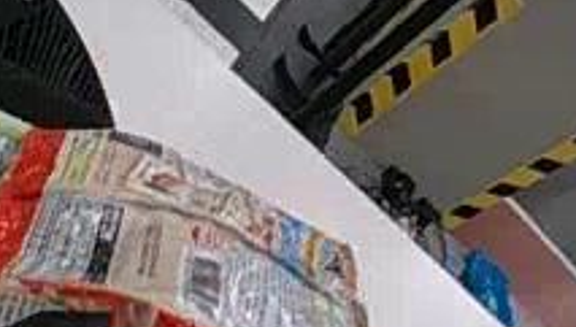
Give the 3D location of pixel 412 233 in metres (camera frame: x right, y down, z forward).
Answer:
(0.465, 0.265, 2.171)

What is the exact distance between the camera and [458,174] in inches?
93.17

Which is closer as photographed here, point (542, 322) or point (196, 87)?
point (196, 87)

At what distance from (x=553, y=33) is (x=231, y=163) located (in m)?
1.82

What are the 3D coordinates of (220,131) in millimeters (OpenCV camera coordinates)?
(-59, -27, 522)

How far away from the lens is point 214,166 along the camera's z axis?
487 mm

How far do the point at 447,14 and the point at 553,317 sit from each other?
65.87 inches

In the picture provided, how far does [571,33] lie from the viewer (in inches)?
78.38

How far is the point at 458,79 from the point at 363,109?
14.92 inches

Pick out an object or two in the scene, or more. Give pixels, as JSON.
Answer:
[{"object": "red-edged bag", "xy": [193, 260]}]

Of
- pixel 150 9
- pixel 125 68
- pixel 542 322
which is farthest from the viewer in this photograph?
pixel 542 322

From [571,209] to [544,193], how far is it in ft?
1.58

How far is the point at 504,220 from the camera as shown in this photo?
10.402 ft

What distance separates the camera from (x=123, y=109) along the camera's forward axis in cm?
44.8

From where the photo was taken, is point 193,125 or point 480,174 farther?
point 480,174

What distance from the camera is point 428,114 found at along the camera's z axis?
89.48 inches

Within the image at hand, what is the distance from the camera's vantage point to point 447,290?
2.164ft

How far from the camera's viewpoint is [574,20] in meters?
1.97
